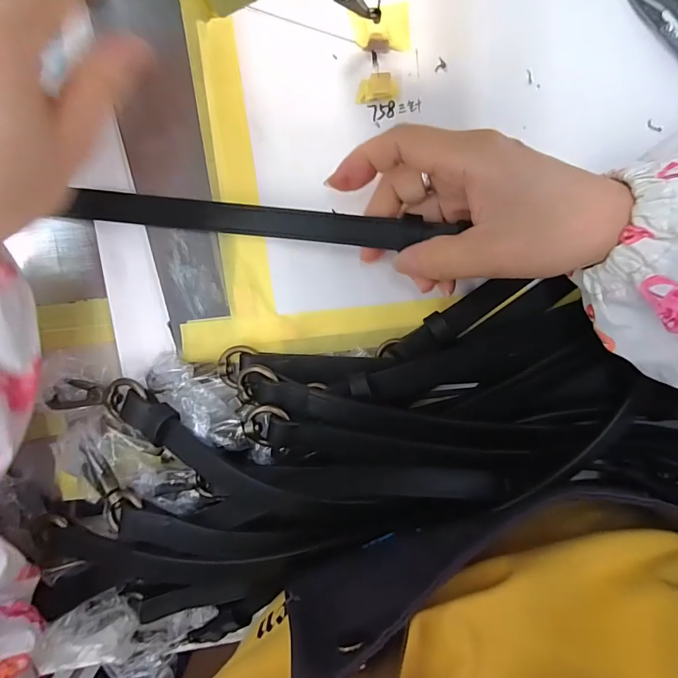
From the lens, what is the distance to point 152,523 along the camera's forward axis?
0.701 feet

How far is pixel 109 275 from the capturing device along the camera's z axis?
226mm

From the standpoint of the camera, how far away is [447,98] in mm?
211

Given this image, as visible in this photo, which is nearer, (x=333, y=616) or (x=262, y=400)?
(x=333, y=616)

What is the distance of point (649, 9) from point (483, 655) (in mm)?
330

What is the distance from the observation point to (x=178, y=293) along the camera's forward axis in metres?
0.226

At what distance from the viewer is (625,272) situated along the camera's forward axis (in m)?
0.157

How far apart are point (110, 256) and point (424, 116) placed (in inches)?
7.24

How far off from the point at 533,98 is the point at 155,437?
10.52 inches

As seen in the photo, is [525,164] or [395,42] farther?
[395,42]

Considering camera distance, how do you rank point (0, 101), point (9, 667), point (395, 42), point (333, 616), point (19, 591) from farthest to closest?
1. point (19, 591)
2. point (395, 42)
3. point (9, 667)
4. point (333, 616)
5. point (0, 101)

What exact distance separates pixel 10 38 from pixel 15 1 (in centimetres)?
1.3

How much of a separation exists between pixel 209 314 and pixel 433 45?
0.190 meters

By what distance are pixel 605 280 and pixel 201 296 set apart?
0.200 meters

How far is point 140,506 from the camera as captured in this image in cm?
21.8

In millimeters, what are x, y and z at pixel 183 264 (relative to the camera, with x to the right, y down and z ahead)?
(-82, -41, 223)

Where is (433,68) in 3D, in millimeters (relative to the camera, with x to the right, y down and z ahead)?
(52, -148, 208)

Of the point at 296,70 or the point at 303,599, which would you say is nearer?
the point at 303,599

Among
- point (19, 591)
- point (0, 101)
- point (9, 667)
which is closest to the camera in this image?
point (0, 101)

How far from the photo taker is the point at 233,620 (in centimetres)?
24.9

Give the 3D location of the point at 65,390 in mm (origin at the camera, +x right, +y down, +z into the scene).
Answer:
(-141, 26, 229)

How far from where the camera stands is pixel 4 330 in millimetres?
162

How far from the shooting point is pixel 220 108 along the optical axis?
8.36 inches
